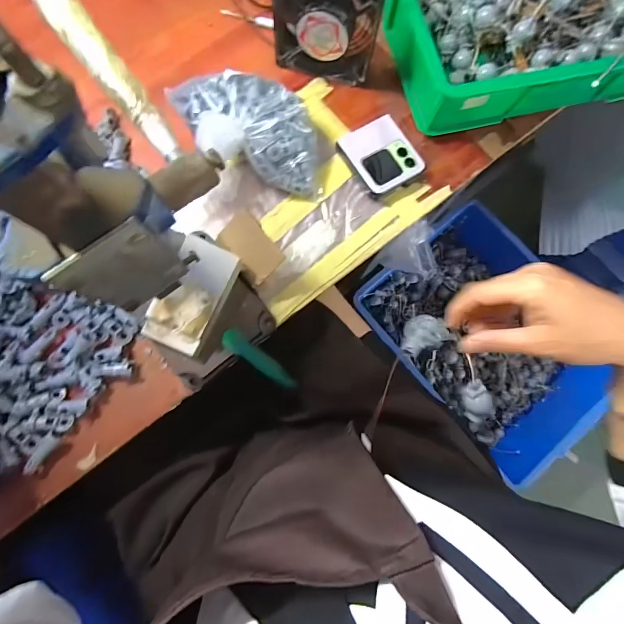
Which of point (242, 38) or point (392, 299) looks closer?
point (242, 38)

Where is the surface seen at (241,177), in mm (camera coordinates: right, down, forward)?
(-86, -166, 430)

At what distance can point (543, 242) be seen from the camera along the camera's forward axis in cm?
87.3

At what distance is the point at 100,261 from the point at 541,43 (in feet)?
1.876

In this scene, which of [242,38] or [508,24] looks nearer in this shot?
[508,24]

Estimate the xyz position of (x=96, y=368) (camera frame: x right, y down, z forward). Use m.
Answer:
(-0.227, 0.058, 0.384)

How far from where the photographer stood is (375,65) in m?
0.467

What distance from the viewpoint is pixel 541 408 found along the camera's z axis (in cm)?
97.6

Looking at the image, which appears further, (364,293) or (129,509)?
(364,293)

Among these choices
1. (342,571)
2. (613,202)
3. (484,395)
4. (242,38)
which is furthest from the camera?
(613,202)

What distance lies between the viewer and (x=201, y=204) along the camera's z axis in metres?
0.430

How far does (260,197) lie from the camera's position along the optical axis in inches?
17.15

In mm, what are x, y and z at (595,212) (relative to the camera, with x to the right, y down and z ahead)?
(625, -224, 798)

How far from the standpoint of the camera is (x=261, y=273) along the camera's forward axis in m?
0.382

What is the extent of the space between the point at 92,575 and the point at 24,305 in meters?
0.349

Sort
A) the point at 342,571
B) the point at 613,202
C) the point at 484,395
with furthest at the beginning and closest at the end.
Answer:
1. the point at 613,202
2. the point at 484,395
3. the point at 342,571

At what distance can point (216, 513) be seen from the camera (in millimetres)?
421

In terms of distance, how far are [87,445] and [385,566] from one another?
1.078 feet

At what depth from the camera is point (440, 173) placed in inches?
18.02

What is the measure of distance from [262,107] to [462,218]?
0.728m

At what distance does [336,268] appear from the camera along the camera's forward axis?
423mm

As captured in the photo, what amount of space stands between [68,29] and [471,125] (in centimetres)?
42.6

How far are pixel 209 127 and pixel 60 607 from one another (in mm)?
481
